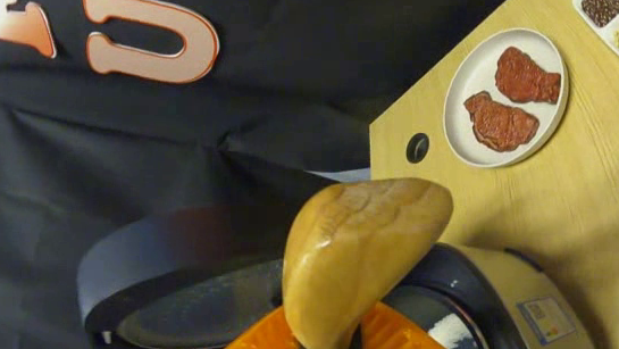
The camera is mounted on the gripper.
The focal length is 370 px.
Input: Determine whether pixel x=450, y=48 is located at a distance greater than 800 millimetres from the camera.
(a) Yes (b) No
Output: (b)
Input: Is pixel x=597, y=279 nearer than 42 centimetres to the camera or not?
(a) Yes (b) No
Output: (a)
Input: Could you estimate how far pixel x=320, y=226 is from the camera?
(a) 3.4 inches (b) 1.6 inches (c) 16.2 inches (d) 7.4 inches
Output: (a)
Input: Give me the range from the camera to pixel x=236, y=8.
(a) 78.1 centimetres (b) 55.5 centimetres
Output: (b)
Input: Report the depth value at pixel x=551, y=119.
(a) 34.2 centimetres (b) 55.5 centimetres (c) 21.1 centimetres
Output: (a)
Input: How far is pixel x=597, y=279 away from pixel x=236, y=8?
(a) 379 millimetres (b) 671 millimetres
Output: (b)
